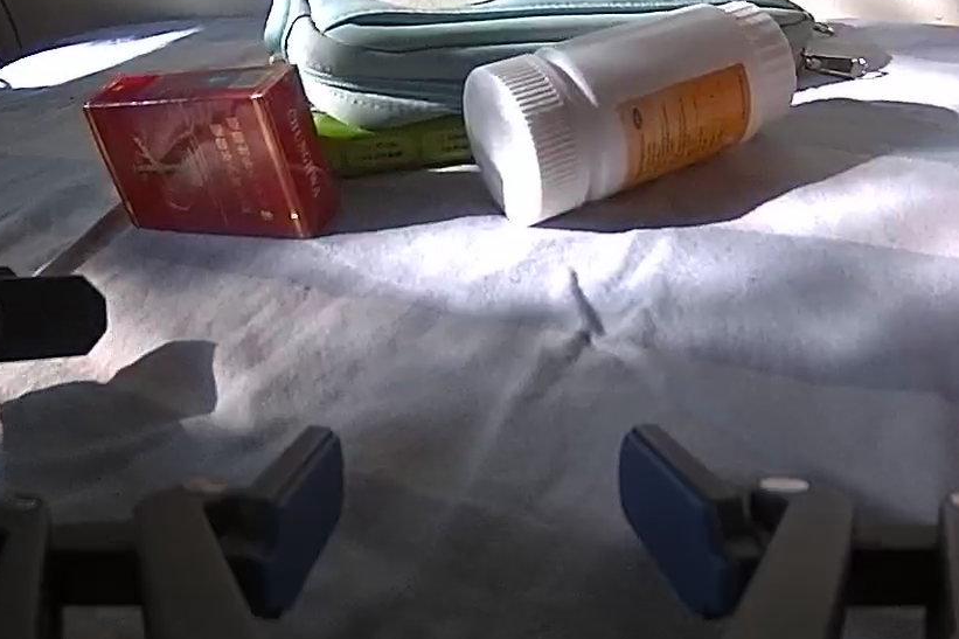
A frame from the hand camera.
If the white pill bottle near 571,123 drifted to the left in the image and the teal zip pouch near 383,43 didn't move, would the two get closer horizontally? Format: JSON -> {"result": "yes"}
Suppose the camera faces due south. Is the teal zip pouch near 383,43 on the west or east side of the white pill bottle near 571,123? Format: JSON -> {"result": "east"}
